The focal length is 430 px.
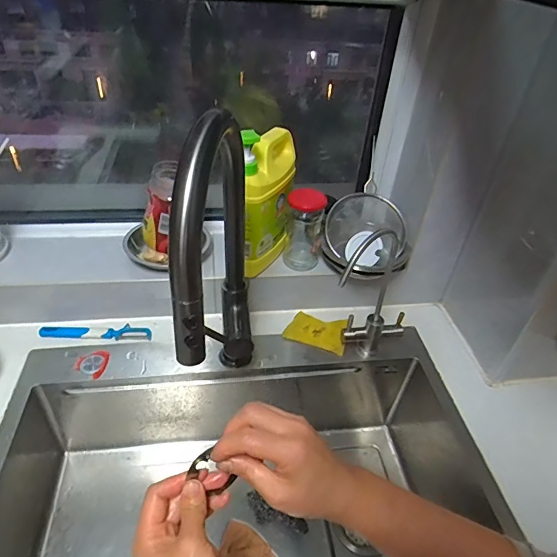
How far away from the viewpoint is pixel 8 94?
1.079 metres

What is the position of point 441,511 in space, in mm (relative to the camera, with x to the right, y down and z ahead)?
(141, 201, 370)

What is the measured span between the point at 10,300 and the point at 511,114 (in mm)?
844

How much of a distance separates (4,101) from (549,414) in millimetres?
1362

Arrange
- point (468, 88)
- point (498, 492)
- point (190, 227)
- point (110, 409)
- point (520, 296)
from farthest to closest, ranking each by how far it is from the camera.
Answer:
1. point (520, 296)
2. point (110, 409)
3. point (468, 88)
4. point (498, 492)
5. point (190, 227)

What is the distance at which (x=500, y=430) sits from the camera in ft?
2.138

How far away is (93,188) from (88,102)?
0.774ft

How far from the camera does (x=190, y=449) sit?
0.796m

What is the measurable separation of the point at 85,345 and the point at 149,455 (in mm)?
238

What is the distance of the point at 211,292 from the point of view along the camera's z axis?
2.545 feet

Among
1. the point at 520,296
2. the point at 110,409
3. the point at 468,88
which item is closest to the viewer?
the point at 468,88

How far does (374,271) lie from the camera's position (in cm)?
71.5

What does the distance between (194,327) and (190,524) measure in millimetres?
156

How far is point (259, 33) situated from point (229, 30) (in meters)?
0.081

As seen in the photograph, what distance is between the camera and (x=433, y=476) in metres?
0.825

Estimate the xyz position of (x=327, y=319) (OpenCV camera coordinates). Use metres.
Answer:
(0.097, 0.081, 0.847)

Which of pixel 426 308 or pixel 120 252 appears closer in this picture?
pixel 120 252

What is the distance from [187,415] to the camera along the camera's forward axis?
0.768 metres

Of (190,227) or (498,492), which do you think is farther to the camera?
(498,492)

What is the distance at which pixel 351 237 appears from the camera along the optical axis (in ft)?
2.624

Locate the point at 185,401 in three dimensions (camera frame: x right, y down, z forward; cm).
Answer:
(-16.0, 21.2, 73.6)

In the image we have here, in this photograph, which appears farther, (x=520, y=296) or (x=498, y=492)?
(x=520, y=296)

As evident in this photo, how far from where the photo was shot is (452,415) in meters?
0.689
